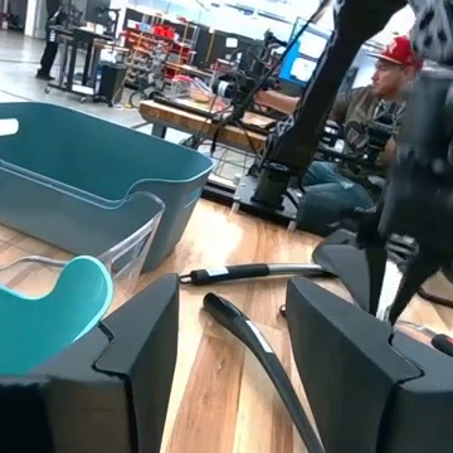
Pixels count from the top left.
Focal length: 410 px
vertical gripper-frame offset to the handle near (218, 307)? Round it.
Shift 0.17 m down to line up.
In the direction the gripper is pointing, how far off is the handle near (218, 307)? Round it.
0.28 m or so.
